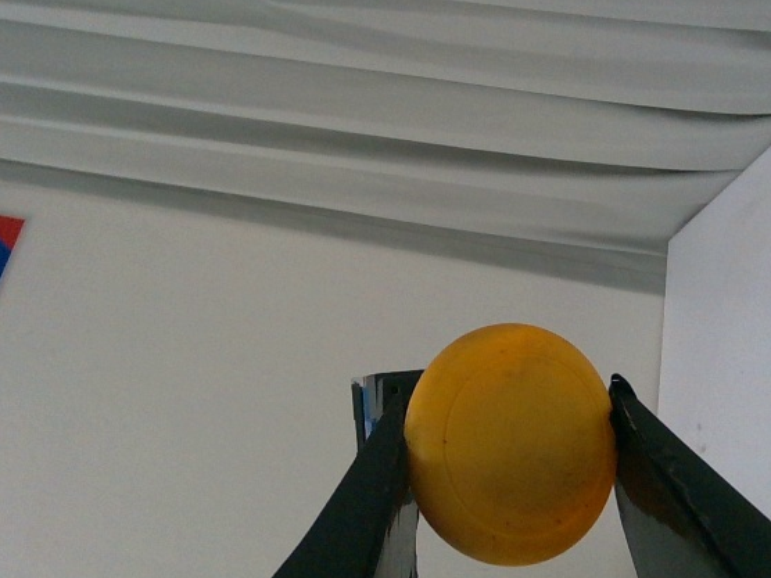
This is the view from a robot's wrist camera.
Width-wise, the round yellow-orange cap comes in at 3.3 centimetres.
